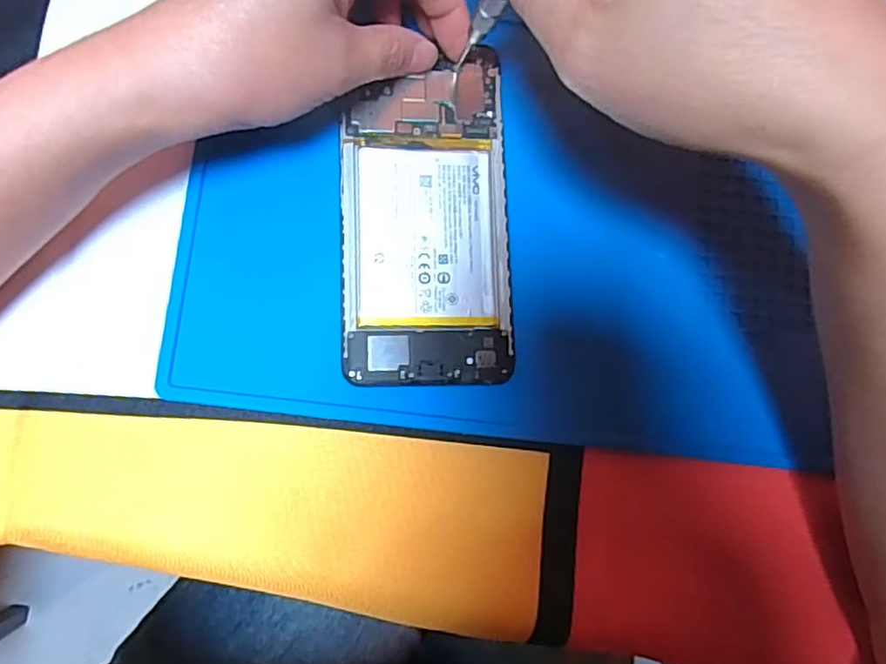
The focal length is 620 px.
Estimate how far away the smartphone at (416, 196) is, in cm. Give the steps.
Opposite edges: (477, 46), (481, 385)
Physical size across the view ≈ 14.4 cm
Apparent size = √((481 − 477)² + (385 − 46)²) = 339 px
Depth = focal length × physical size / apparent size = 620 × 14.4 / 339 = 26.3 cm
